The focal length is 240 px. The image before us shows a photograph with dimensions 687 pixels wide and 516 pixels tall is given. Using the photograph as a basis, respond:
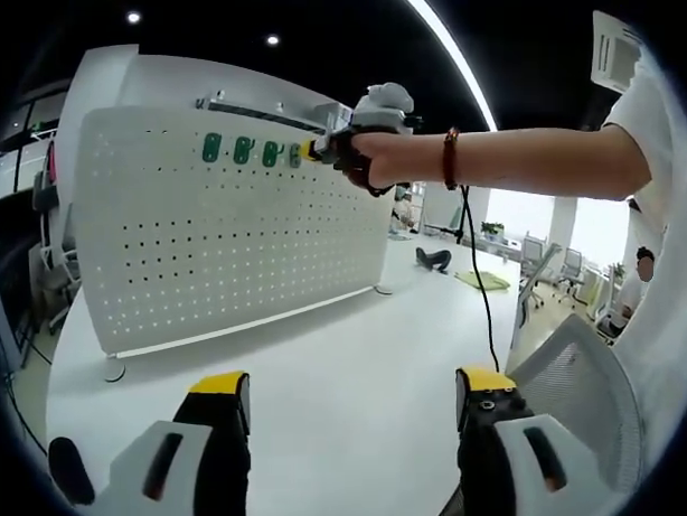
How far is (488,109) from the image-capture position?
228.7cm

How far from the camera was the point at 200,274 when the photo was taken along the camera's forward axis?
324mm

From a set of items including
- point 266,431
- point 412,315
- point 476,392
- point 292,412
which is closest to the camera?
point 476,392

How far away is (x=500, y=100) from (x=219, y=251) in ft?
13.827

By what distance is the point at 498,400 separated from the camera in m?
0.066

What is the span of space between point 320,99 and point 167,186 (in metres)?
3.572

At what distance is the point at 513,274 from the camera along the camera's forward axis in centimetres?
114.2

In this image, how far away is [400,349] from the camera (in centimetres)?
41.2

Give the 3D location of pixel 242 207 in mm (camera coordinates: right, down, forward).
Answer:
(-162, -81, 348)

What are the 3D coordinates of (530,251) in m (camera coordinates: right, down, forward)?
(2.969, -0.126, 2.894)

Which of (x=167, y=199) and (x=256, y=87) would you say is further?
(x=256, y=87)

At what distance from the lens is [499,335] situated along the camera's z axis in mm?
480

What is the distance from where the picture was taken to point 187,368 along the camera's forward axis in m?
0.270

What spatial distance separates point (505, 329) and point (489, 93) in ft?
12.394

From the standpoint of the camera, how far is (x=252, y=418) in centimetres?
22.4

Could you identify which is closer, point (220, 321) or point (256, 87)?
point (220, 321)

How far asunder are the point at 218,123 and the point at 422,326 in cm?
56.0

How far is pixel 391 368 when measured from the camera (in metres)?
0.357

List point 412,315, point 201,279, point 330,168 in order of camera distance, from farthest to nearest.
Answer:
1. point 412,315
2. point 330,168
3. point 201,279

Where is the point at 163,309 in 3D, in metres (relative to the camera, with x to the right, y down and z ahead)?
(-0.280, 0.078, 0.284)

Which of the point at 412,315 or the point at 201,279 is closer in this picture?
the point at 201,279

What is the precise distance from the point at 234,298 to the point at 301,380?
0.183 metres

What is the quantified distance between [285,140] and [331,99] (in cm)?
359.8
